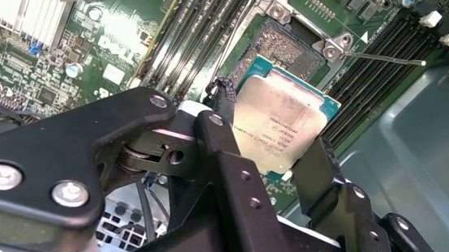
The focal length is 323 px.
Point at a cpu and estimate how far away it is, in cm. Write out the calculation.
Pixel: (286, 115)
Endpoints: (236, 97), (310, 144)
Size in pixels = sqrt((310 - 236)^2 + (144 - 97)^2) = 88 px
Physical size ≈ 4.3 cm
Depth = focal length * physical size / size in pixels = 323 * 4.3 / 88 = 15.8 cm
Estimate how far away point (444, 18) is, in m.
0.20
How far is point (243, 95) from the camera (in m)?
0.14
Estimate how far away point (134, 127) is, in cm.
9.2
